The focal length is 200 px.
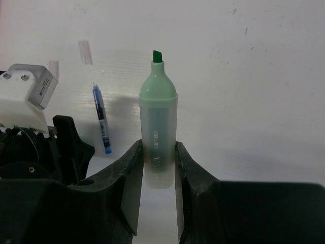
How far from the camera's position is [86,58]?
344mm

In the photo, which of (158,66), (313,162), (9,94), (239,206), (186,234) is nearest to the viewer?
(239,206)

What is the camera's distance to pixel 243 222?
0.029 m

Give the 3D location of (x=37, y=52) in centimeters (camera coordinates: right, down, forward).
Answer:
(-23.6, -12.5, 35.9)

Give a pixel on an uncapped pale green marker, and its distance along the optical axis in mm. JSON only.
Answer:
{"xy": [158, 127], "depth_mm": 124}

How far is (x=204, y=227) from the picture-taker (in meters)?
0.046

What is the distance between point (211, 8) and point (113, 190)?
33.2cm

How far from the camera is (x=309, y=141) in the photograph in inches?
11.38

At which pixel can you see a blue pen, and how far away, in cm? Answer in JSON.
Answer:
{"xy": [101, 119], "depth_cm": 33.5}

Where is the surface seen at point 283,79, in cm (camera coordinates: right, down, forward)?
(17.5, -6.1, 29.6)

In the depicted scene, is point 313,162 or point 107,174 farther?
point 313,162

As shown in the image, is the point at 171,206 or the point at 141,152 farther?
the point at 171,206

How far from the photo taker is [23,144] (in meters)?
0.210

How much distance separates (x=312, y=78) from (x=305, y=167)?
5.16 inches

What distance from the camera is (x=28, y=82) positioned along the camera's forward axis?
0.607 feet

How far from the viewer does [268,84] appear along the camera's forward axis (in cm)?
29.9

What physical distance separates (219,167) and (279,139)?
97 millimetres

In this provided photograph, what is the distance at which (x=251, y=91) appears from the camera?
0.993ft

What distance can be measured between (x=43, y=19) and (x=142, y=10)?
0.613 feet
